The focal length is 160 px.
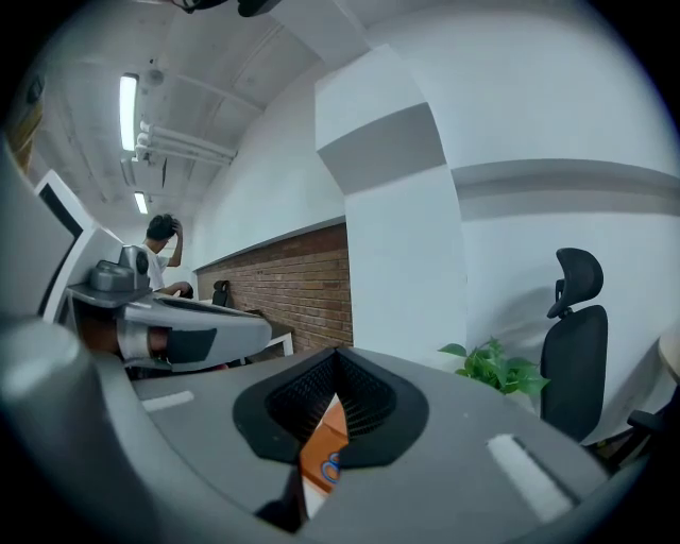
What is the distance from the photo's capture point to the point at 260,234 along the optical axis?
1.176 meters

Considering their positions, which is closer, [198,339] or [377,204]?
[198,339]

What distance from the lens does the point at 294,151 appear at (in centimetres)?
92.5

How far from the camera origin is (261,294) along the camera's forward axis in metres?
1.486

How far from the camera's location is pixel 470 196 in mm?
510

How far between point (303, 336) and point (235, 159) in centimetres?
234.8

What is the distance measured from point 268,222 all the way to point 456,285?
1.185m

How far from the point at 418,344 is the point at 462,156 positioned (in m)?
0.654

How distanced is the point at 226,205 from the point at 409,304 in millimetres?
2297

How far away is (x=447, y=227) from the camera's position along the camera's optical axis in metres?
0.428

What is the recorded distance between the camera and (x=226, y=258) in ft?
6.898

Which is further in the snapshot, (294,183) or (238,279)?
(238,279)

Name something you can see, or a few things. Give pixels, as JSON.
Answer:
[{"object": "container", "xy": [320, 442]}]

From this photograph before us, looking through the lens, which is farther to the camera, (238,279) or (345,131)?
(238,279)

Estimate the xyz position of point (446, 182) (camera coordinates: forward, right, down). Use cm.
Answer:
(41.6, 33.9, -27.8)

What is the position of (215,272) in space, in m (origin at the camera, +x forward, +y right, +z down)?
(2.610, -2.374, 0.050)

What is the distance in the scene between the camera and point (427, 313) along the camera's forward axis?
46.9 centimetres

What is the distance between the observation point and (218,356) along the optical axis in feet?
0.264
